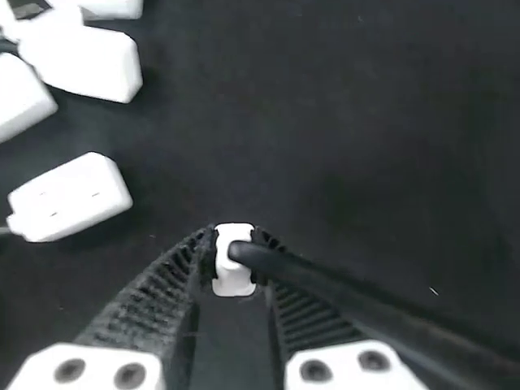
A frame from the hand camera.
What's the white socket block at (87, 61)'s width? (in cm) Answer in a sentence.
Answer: The estimated width of the white socket block at (87, 61) is 3 centimeters.
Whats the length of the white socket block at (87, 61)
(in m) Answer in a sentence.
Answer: At its longest, the white socket block at (87, 61) measures roughly 0.06 meters.
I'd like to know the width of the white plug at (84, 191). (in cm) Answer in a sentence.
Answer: The span of the white plug at (84, 191) from edge to edge is 3 centimeters.
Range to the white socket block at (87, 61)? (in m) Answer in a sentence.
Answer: From the lens, the white socket block at (87, 61) is about 0.18 meters away.
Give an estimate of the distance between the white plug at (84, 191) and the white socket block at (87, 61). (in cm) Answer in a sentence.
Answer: The segment joining the white plug at (84, 191) and the white socket block at (87, 61) has a length of 6 centimeters.
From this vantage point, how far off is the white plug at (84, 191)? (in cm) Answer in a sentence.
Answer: The distance between the lens and the white plug at (84, 191) is 18 centimeters.
